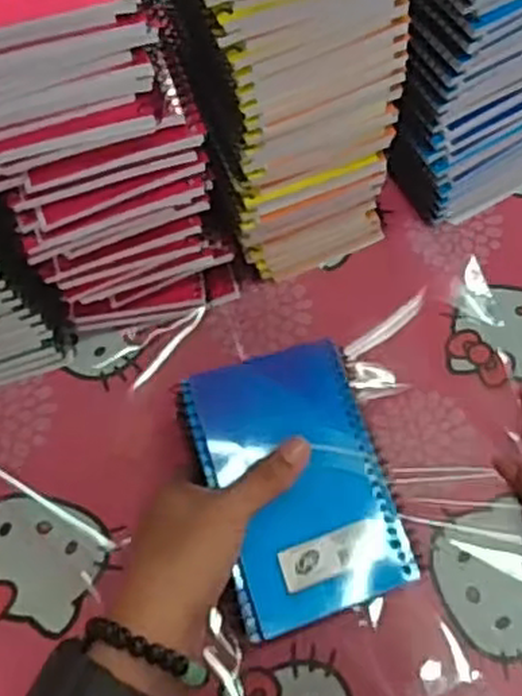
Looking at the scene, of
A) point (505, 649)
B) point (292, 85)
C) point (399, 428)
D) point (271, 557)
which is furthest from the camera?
point (399, 428)

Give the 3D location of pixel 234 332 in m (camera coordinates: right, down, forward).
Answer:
(-0.017, -0.011, 0.511)

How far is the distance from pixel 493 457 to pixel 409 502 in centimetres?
5.7

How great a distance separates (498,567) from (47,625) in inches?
9.86

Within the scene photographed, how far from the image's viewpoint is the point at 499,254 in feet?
1.71

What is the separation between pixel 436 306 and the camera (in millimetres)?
508

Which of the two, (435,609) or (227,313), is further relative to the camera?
(227,313)

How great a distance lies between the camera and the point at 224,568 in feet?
1.26

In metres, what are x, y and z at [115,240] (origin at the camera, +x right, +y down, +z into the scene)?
(-0.079, -0.059, 0.434)

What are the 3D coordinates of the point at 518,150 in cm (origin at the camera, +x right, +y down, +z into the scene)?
(17.3, -13.2, 50.3)

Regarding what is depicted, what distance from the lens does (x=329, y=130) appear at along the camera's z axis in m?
0.40

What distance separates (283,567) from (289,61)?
24.0cm

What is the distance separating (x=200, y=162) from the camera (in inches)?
14.87

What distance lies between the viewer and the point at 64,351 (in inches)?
20.33

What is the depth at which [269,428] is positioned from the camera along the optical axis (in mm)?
419

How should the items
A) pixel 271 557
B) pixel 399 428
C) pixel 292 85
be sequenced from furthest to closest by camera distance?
pixel 399 428 → pixel 271 557 → pixel 292 85

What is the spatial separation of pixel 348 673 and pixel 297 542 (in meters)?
0.09

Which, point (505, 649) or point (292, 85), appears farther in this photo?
point (505, 649)

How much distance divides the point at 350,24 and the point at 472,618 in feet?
1.06

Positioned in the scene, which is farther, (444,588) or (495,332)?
(495,332)

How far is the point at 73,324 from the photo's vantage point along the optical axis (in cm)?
50.6

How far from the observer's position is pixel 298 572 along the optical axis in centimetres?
39.8

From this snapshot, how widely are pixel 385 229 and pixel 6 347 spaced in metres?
0.25
